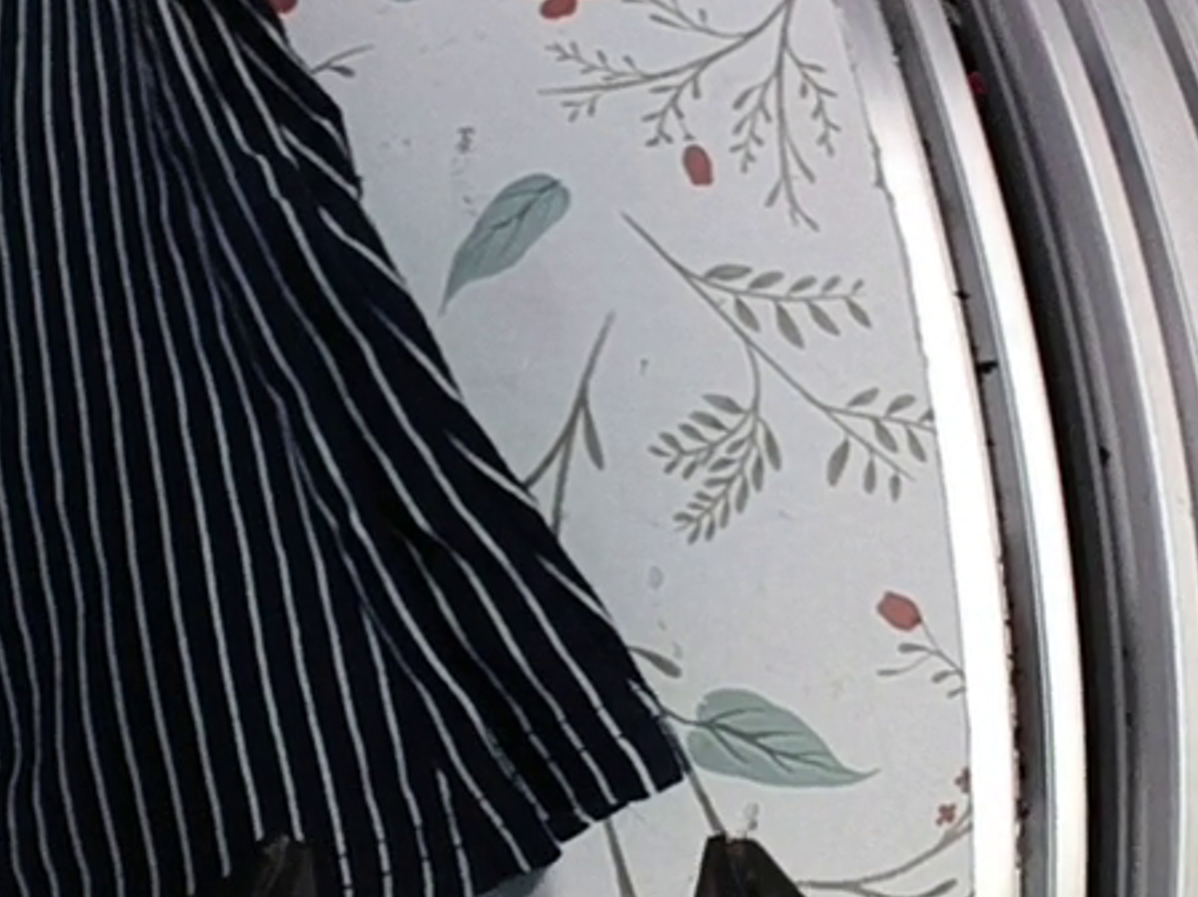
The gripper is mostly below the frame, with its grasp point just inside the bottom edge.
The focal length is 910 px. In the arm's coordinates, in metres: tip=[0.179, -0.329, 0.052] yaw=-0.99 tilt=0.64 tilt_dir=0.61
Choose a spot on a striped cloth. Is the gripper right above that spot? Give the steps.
Striped cloth: at (105, 553)
Spot straight below the gripper: (514, 801)
Gap right in the picture ≈ -0.069 m
Gap up in the picture ≈ 0.038 m
Picture right, in the arm's axes = (cos(yaw), sin(yaw)) = (cos(-0.99), sin(-0.99)) = (0.549, -0.836)
Picture up, in the arm's axes = (-sin(yaw), cos(yaw)) = (0.836, 0.549)
Move = gap right × picture right + gap up × picture up = -0.069 × (0.549, -0.836) + 0.038 × (0.836, 0.549) = (-0.006, 0.079) m
Target = tip + move = (0.179, -0.329) + (-0.006, 0.079) = (0.173, -0.250) m
Length of the move = √((-0.006)² + 0.079²) = 0.079 m
Lined up (within 0.02 m)? 0.079 ≥ 0.02, so no
